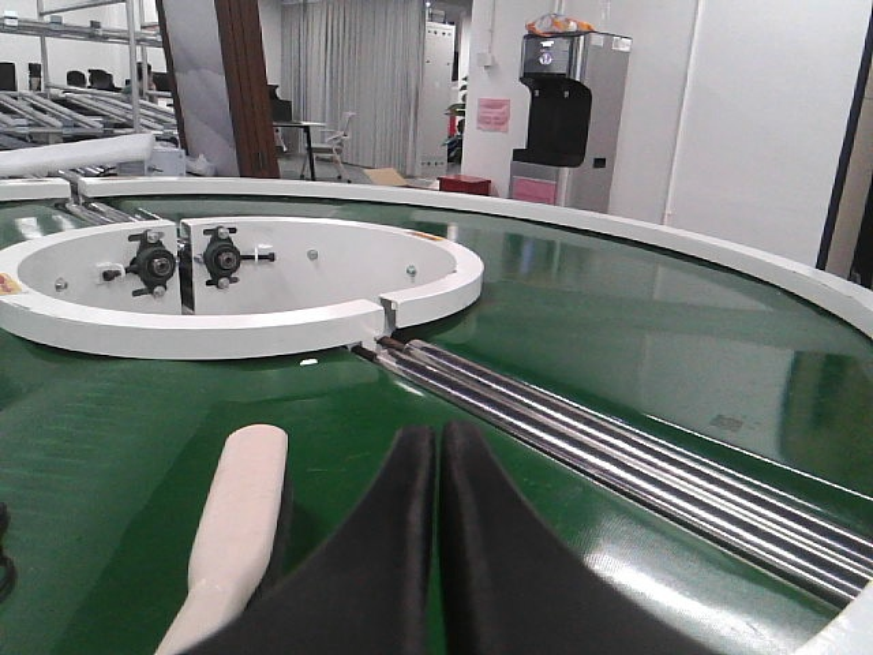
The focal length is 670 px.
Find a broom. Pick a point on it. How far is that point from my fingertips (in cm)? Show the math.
Where the fingertips would meet: pixel (438, 473), depth ≈ 12.0 cm
Broom: pixel (239, 524), depth ≈ 32.7 cm
Ahead = object depth − fingertip depth = 32.7 − 12.0 = 20.7 cm
Right of the fingertips ≈ -9.6 cm
Down from the fingertips ≈ 7.6 cm
Distance = √(ahead² + right² + down²) = √(20.7² + (-9.6)² + 7.6²) = 24.1 cm
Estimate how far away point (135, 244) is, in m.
1.043
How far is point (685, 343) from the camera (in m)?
0.802
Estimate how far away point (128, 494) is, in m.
0.442
